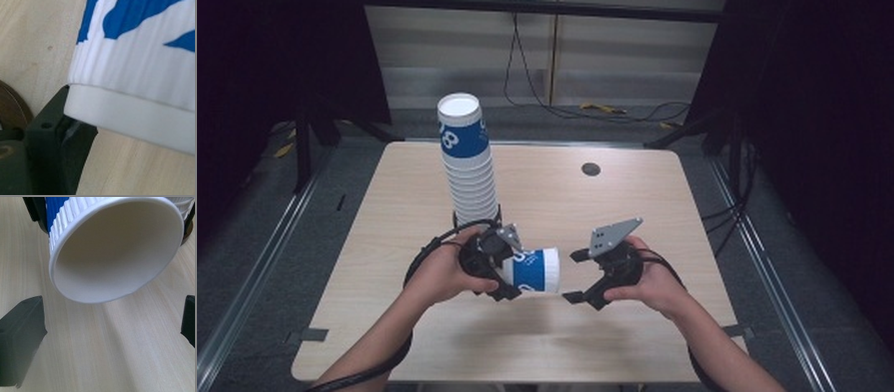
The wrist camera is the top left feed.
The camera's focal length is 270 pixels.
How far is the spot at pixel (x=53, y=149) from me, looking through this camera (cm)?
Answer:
The camera is 7 centimeters from the spot at pixel (x=53, y=149).
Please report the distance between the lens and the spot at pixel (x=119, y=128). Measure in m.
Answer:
Estimated at 0.05 meters.
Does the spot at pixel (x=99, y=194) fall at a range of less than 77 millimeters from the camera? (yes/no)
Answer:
No.
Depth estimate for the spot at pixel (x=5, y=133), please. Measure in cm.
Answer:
Maybe 15 centimeters.
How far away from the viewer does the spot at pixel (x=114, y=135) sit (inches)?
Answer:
7 inches.
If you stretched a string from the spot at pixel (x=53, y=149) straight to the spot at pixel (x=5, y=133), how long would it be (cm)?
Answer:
~8 centimeters
